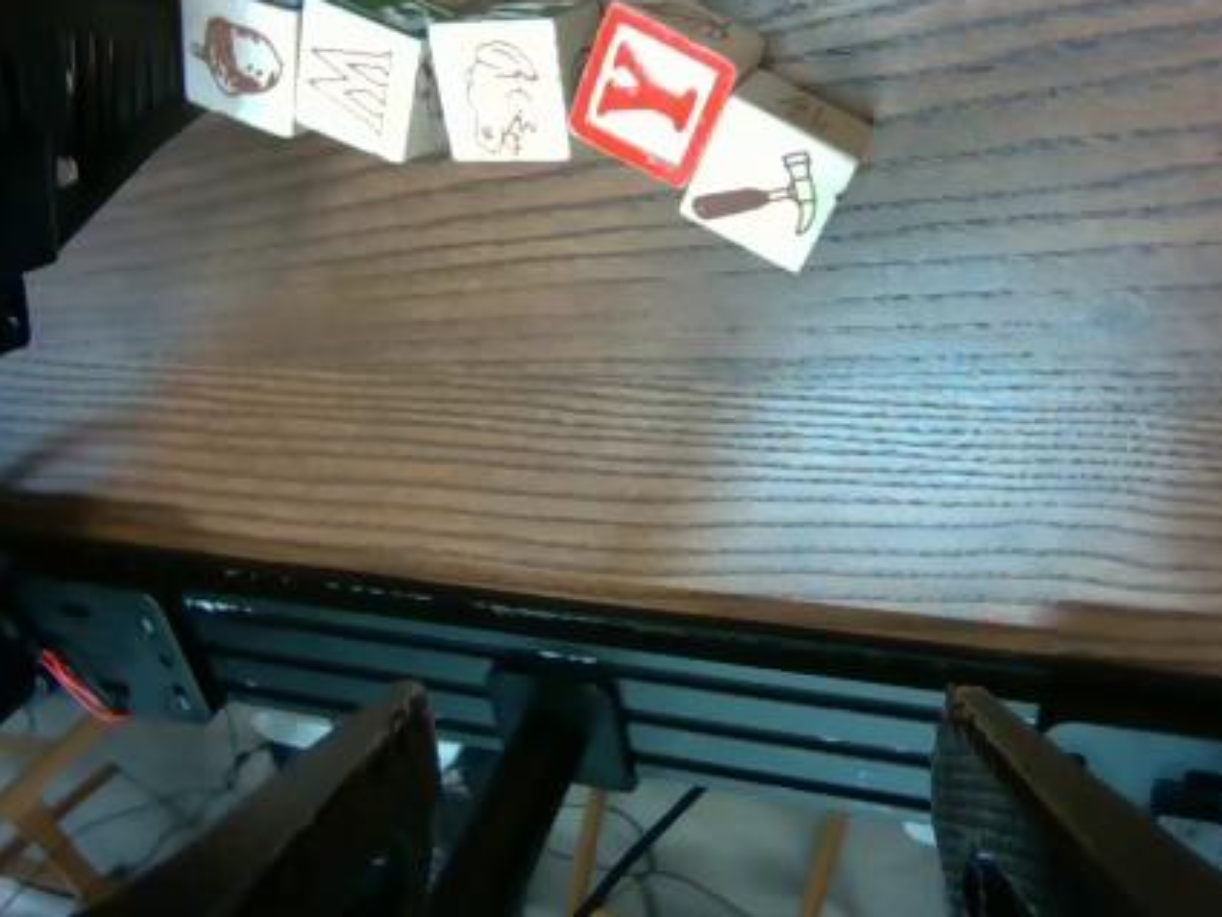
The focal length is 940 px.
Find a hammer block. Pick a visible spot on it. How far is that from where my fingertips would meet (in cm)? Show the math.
Where the fingertips would meet: at (678, 738), depth ≈ 9.5 cm
Hammer block: at (788, 148), depth ≈ 19.4 cm
Ahead = object depth - fingertip depth = 19.4 - 9.5 = 9.9 cm
Right of the fingertips ≈ 2.3 cm
Down from the fingertips ≈ -8.6 cm
Distance = √(ahead² + right² + down²) = √(9.9² + 2.3² + (-8.6)²) = 13.3 cm
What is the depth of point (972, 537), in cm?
26.3
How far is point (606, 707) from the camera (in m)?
0.305
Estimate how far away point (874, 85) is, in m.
0.211
